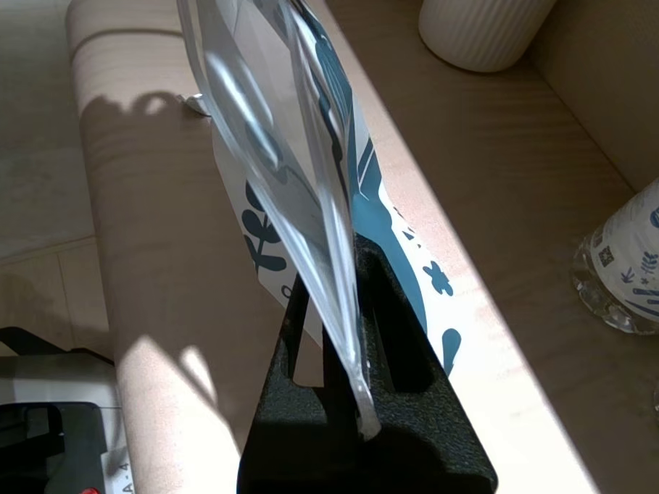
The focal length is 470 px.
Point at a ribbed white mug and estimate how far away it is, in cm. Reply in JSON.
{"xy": [478, 31], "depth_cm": 34.5}
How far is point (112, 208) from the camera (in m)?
0.278
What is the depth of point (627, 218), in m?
0.243
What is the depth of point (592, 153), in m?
0.347
